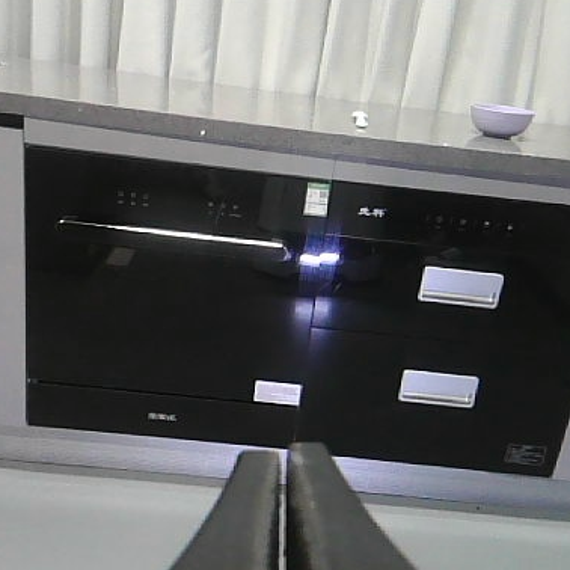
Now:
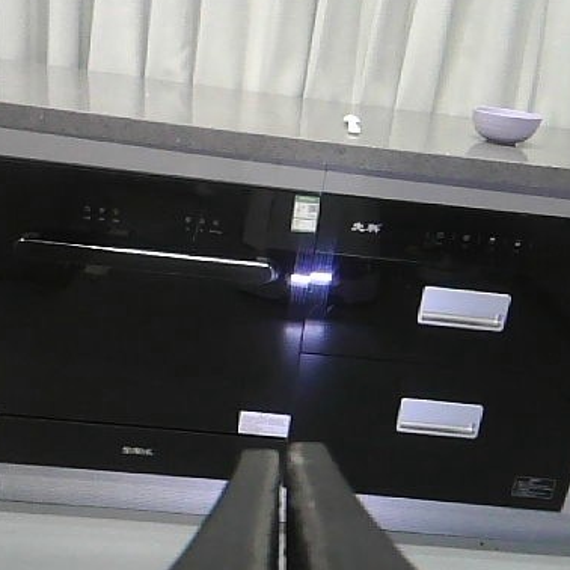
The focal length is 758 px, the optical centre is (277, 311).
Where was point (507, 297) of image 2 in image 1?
[500, 277]
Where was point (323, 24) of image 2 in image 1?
[334, 28]
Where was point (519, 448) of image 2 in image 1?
[512, 418]
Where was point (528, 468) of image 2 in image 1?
[520, 436]
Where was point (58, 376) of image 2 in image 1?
[91, 346]
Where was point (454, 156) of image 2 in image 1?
[452, 147]
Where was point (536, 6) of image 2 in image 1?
[533, 11]
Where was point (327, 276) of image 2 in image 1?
[335, 257]
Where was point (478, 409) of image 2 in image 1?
[474, 380]
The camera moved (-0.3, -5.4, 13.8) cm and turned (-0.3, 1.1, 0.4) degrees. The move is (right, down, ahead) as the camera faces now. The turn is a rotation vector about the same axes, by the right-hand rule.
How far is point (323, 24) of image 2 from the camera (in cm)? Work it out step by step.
Same point in image 1: (334, 28)
Lens distortion: small
Corrected for the turn = (334, 28) rotated by (0.3, -1.1, -0.4) degrees = (317, 23)
Disparity in x = 317 - 323 = -6 px, too small to triangulate
Estimated depth ≈ 177.3 cm
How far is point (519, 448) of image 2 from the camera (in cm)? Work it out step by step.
Same point in image 1: (512, 418)
Lens distortion: small
Corrected for the turn = (512, 418) rotated by (0.3, -1.1, -0.4) degrees = (497, 412)
Disparity in y = 412 - 448 = -36 px
Pixels from centre = 412 - 311 = 101 px
Depth = (focal length * move down - pixels from centre * move ahead) / disparity = (758 * (-5.4) - 101 * 13.8) / (-36) = (-4093.2 - 1393.8) / (-36) = -5487 / (-36) = 152.4 cm
